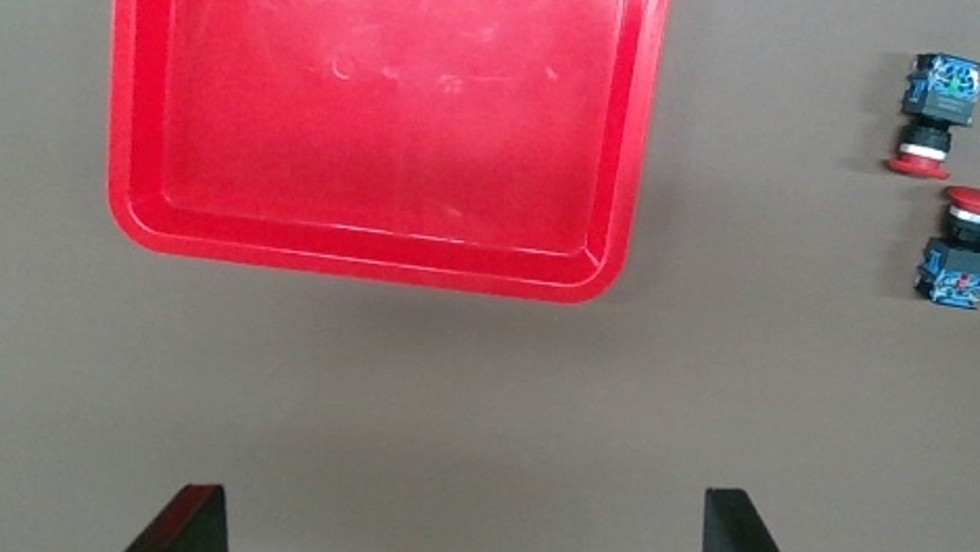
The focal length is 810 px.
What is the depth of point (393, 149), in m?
0.536
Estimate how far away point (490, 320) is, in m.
0.562
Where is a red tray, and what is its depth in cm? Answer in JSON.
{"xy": [389, 53], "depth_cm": 52.3}
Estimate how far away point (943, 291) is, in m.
0.539
